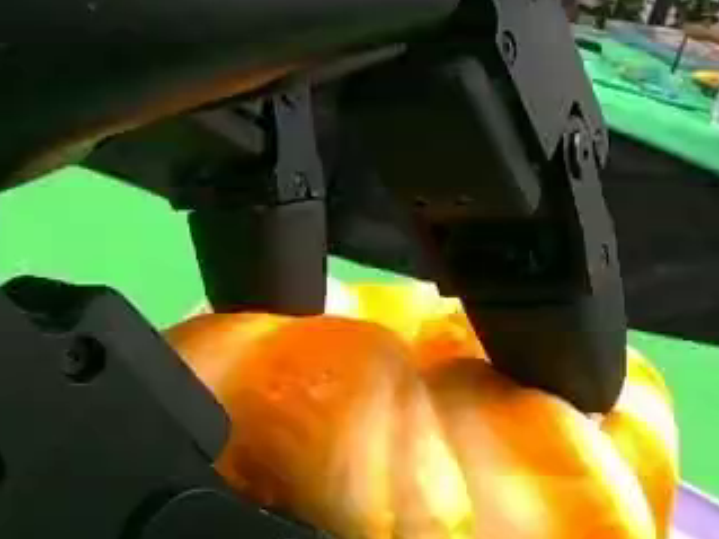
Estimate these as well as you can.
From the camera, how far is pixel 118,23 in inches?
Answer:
2.6 in
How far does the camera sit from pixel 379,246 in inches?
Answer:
37.8 in
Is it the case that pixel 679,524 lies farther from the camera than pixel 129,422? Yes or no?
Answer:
Yes
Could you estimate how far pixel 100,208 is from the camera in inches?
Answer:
19.8 in
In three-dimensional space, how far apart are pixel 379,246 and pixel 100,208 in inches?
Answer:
19.1 in
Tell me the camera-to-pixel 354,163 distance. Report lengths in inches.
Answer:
36.6 in
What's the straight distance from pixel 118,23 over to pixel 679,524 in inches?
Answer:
11.8 in
